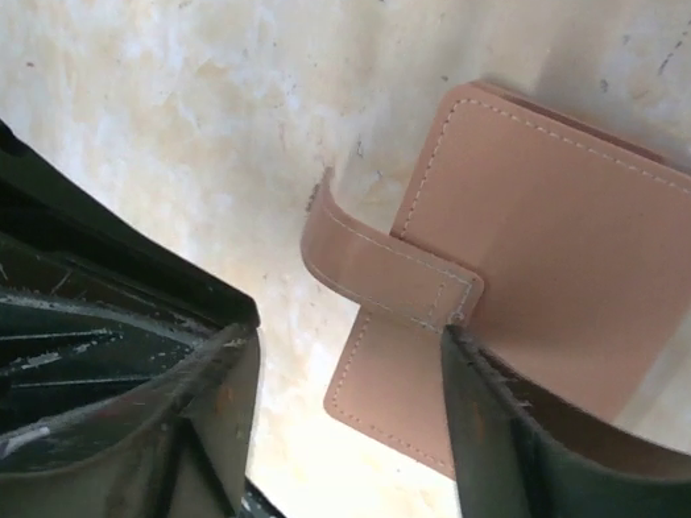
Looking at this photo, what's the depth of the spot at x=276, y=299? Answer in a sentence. That's 24.5 centimetres.
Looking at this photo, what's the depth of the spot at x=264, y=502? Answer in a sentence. That's 27.9 centimetres.
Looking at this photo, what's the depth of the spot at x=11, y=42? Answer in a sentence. That's 36.6 centimetres.
